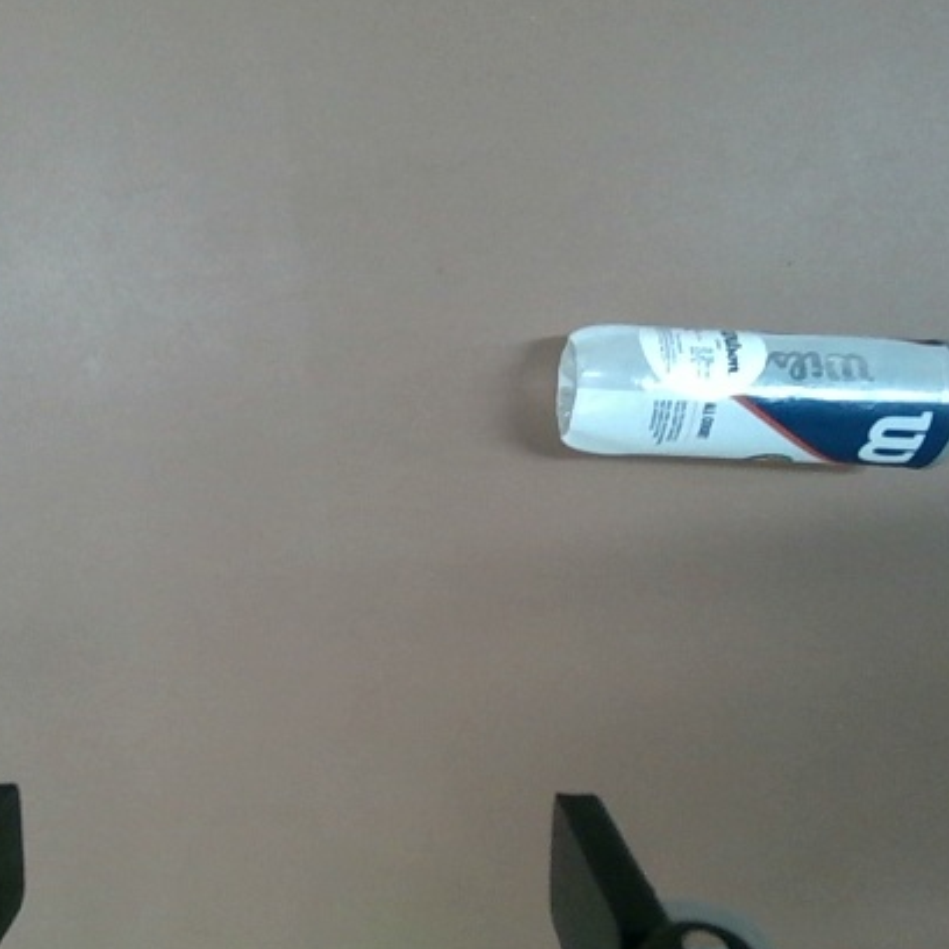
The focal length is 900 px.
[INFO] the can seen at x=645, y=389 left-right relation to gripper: right
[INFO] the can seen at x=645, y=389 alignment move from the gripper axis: right: 0.174 m, up: 0.095 m
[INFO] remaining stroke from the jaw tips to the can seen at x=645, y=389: 0.339 m
